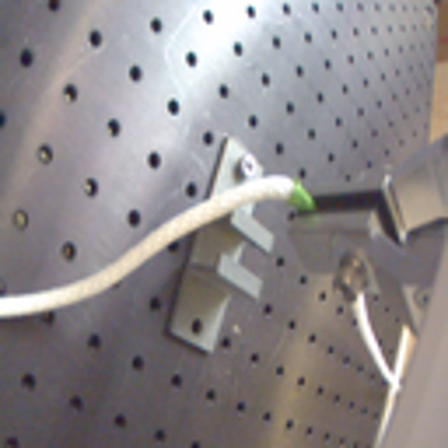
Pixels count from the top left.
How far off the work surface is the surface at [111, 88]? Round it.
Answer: Its height is 0cm.
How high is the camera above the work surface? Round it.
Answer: The camera is at 17cm.
